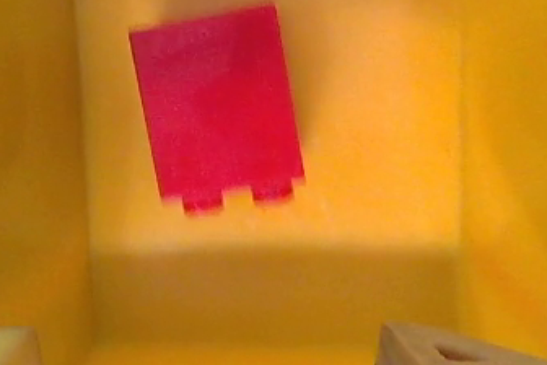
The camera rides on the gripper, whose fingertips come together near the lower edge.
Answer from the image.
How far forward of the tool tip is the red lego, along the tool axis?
5.7 cm
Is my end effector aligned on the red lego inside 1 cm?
no
